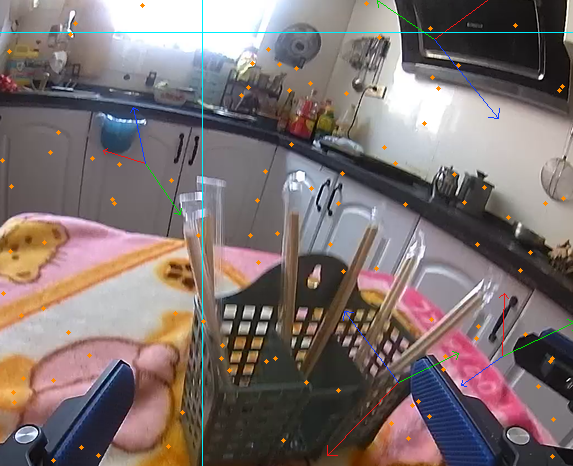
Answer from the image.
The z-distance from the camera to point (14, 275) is 32.9 centimeters.
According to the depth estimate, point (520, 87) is 104.3 centimeters from the camera.
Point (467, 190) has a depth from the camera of 117.6 centimeters.
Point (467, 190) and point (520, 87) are 51.8 centimeters apart.
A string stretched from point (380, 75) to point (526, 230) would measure 124.6 centimeters.
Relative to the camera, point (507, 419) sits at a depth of 34.0 centimeters.
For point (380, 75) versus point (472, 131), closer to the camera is point (472, 131).
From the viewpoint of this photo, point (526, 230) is 95.4 centimeters away.
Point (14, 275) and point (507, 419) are 68.2 centimeters apart.
